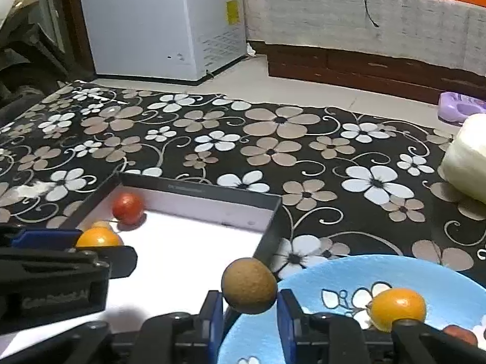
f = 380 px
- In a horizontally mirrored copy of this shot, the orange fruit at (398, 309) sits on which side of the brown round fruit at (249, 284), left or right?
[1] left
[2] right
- 1
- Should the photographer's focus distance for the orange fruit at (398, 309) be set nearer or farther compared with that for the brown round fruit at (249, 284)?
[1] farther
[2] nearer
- 1
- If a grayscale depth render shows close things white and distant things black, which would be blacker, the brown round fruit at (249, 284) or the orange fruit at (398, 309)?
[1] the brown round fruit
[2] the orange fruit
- 2
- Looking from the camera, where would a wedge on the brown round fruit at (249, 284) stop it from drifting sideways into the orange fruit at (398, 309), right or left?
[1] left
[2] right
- 2
